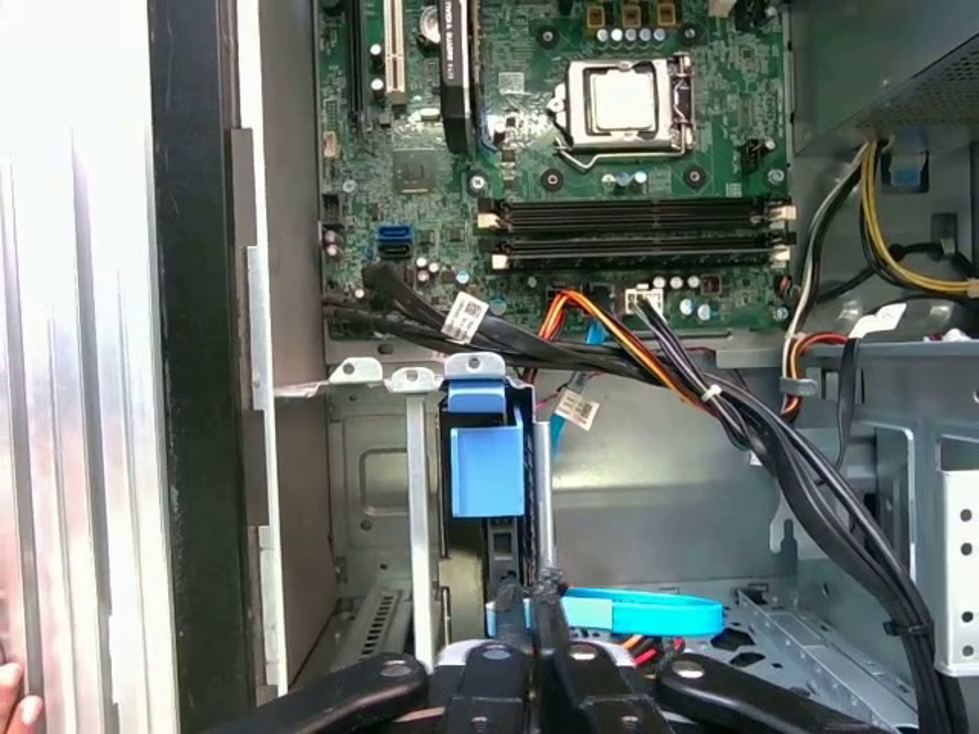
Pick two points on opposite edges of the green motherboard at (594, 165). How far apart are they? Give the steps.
True size ≈ 24.5 cm
Edges: (321, 165), (787, 165)
Size in the image = 787 − 321 = 466 px
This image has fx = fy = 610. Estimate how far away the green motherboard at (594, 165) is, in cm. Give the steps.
Distance from the camera = focal length × true size ÷ size in the image = 610 × 24.5 ÷ 466 = 32.1 cm
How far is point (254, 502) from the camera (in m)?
0.16
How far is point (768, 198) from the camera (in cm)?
30.4
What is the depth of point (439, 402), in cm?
18.1
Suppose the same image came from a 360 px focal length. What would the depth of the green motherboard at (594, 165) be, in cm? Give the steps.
Distance from the camera = focal length × true size ÷ size in the image = 360 × 24.5 ÷ 466 = 18.9 cm
